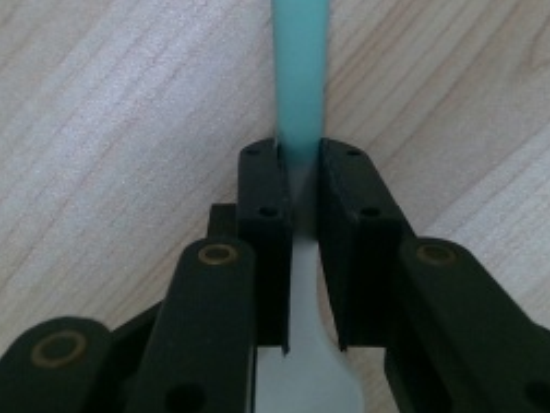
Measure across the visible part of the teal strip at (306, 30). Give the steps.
Actual size ≈ 1.1 cm
Opposite edges: (273, 30), (326, 30)
Size in the image = 326 − 273 = 53 px
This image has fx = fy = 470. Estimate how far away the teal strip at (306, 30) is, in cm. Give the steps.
Depth = focal length × actual size ÷ size in the image = 470 × 1.1 ÷ 53 = 9.8 cm
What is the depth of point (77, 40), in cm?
10.4
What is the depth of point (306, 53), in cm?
10.0
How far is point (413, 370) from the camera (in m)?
0.069
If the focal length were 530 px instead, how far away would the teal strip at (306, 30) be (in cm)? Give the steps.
Depth = focal length × actual size ÷ size in the image = 530 × 1.1 ÷ 53 = 11.0 cm
